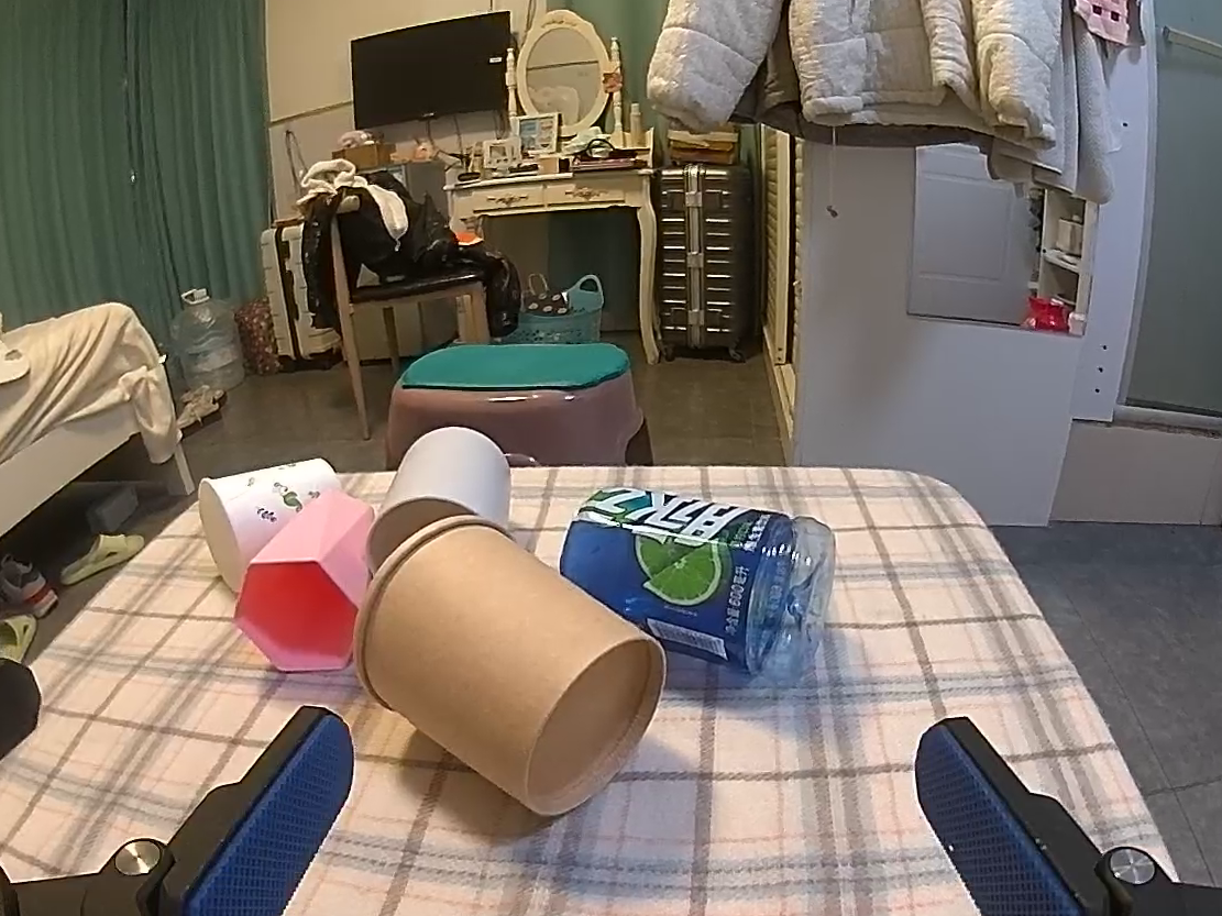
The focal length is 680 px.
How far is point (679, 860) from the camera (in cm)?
21.3
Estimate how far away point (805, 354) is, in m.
1.221
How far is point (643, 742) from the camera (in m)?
0.262
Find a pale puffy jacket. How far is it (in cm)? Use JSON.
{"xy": [910, 7], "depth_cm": 75.0}
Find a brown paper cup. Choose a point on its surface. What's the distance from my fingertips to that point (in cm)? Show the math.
Where the fingertips would meet: pixel (643, 706), depth ≈ 12.9 cm
Brown paper cup: pixel (518, 672), depth ≈ 20.7 cm
Ahead = object depth − fingertip depth = 20.7 − 12.9 = 7.8 cm
Right of the fingertips ≈ -3.8 cm
Down from the fingertips ≈ 1.1 cm
Straight-line distance = √(ahead² + right² + down²) = √(7.8² + (-3.8)² + 1.1²) = 8.7 cm
